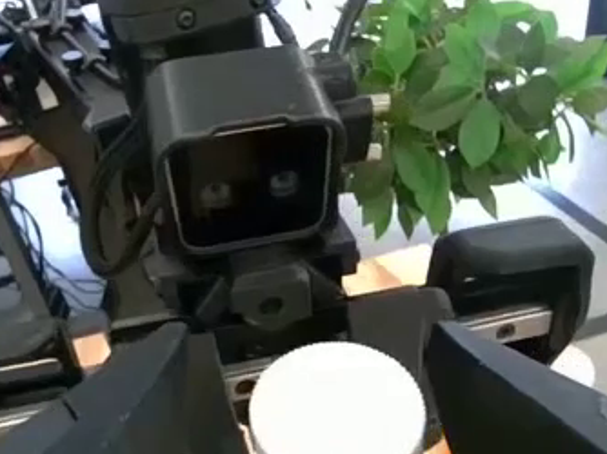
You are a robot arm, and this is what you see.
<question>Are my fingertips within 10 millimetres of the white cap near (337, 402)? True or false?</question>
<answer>false</answer>
